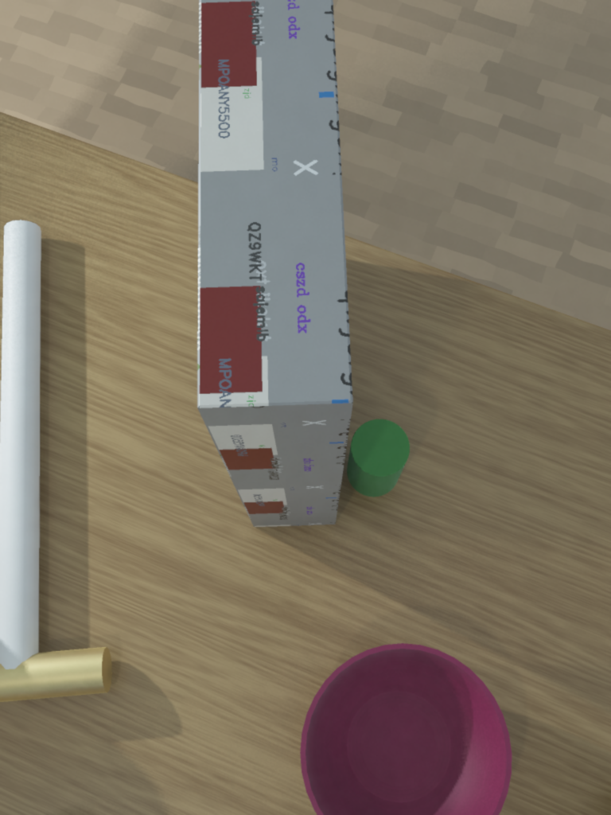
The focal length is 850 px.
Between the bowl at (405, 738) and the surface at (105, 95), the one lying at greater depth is the surface at (105, 95).
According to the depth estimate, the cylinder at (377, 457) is 50.1 centimeters from the camera.
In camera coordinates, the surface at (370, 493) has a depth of 55.0 centimeters.
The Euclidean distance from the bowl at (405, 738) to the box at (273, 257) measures 33.8 centimeters.
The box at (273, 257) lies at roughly 30.7 centimeters from the camera.
